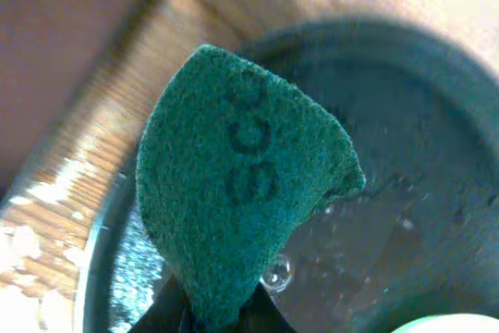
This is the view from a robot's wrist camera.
(1) Could you tell me the side and height adjustment to line the gripper up with the green sponge seen at (249, 162)? A rough figure will do.
Solution: 9 millimeters right / 43 millimeters up.
